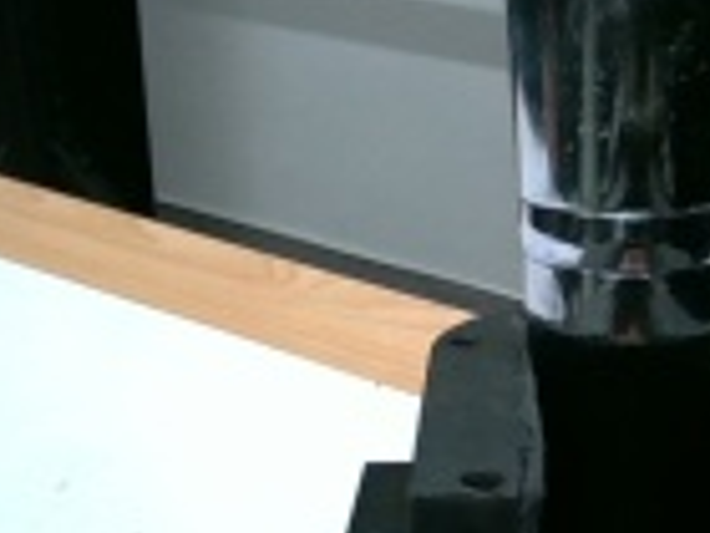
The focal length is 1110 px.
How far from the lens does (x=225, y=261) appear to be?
0.53m

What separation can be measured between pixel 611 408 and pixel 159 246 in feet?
1.58

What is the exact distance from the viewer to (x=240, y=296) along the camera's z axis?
0.49 metres

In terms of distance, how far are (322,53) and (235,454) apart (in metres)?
1.37

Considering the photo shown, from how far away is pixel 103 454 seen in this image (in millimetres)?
356

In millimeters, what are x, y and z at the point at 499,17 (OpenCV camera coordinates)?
(196, -327, 1465)

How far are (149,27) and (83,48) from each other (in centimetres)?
30.4

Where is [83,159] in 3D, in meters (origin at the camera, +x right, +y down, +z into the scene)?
(-0.373, -0.147, 1.649)

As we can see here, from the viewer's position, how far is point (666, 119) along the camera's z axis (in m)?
0.07

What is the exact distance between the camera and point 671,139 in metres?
0.07

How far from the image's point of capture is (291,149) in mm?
1779

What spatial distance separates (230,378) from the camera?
39.5 cm

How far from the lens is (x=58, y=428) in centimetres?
37.1

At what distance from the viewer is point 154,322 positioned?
1.428 feet

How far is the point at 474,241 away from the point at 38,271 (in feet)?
3.88

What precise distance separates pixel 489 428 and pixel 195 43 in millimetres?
1807

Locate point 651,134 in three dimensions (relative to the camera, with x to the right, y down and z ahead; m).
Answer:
(0.020, -0.009, 0.072)
